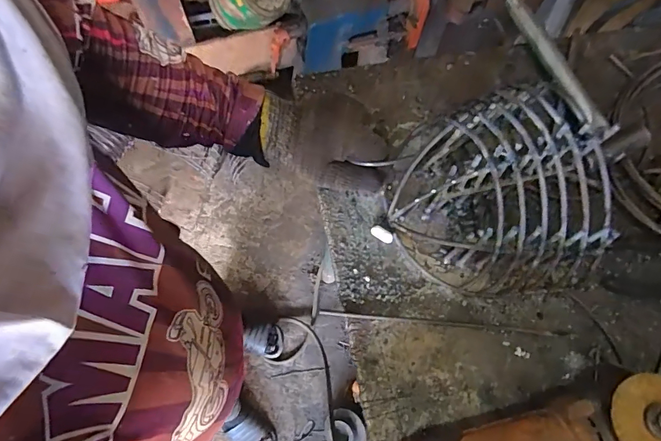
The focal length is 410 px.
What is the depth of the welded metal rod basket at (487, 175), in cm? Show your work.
Endpoints: (388, 196), (613, 196)
True span: about 23.5 cm
Span in the image = 613 - 388 = 225 px
Depth = focal length * true span / span in the image = 410 * 23.5 / 225 = 42.8 cm
